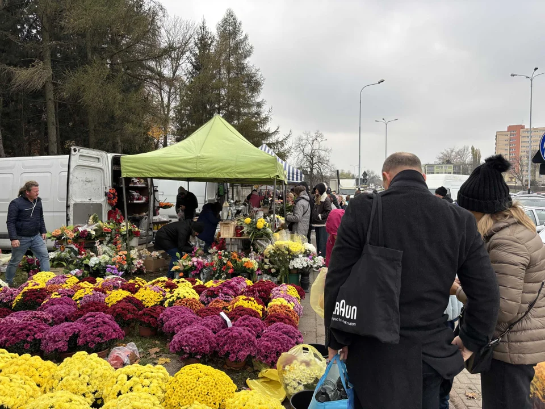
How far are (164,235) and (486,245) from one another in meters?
5.44

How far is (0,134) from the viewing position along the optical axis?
12.3 m

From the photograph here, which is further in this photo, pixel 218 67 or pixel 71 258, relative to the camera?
pixel 218 67

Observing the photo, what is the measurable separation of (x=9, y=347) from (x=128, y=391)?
174 cm

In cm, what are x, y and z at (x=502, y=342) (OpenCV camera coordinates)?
(120, 72, 196)

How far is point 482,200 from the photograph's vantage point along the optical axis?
6.72ft

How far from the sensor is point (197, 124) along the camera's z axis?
2084cm

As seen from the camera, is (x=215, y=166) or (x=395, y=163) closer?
(x=395, y=163)

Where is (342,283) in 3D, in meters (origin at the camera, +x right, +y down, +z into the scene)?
(0.31, 0.35, 1.66)

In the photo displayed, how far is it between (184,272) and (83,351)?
3.72 m

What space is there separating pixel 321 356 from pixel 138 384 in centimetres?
133

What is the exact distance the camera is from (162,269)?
26.1ft

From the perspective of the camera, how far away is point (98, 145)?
1590 centimetres

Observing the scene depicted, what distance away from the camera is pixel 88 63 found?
13789 mm

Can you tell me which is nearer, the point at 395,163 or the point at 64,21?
the point at 395,163

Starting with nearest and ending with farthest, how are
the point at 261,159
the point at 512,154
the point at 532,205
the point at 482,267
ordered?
the point at 482,267 < the point at 261,159 < the point at 532,205 < the point at 512,154

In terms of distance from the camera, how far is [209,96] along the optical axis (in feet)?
68.5

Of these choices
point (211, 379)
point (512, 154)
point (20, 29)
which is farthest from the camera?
point (512, 154)

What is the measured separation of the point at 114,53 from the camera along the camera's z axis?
46.4ft

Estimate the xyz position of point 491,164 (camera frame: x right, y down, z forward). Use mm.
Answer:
(1204, -220, 2062)

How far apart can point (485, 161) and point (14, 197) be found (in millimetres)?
10029

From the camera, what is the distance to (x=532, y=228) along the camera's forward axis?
1964 mm

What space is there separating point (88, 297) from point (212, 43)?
75.2ft
